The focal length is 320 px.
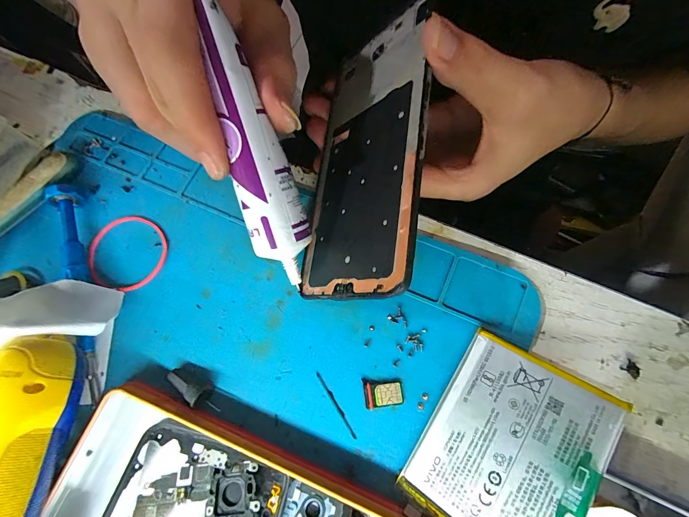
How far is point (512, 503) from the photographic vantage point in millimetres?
127

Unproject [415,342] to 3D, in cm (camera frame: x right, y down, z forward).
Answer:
(3.5, 4.1, 16.0)

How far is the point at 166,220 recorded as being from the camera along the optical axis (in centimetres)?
18.5

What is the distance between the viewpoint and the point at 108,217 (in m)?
0.187

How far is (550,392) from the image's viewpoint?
0.138 meters

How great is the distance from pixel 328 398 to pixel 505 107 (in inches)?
6.56

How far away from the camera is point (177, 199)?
0.618ft

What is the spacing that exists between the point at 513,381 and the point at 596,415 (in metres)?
0.030

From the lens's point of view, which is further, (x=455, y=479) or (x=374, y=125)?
(x=374, y=125)

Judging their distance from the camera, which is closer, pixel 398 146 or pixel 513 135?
pixel 398 146

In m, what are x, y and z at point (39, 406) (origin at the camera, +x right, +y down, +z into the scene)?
(-0.120, 0.058, 0.127)

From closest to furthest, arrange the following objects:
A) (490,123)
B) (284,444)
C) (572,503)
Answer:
(572,503), (284,444), (490,123)

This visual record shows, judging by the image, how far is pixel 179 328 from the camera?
16.9 centimetres

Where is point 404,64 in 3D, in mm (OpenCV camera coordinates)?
(28, -91, 153)

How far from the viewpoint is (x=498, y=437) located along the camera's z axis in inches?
5.40

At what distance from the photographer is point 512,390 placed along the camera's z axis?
143 mm

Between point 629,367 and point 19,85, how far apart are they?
1.310ft

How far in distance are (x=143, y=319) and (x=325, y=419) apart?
0.355ft

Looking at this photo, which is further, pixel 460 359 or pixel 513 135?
pixel 513 135

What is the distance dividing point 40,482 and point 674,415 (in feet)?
0.885

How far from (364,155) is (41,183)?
17.7cm

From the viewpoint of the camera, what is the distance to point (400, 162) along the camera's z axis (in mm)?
136

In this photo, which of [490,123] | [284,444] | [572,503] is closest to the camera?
[572,503]
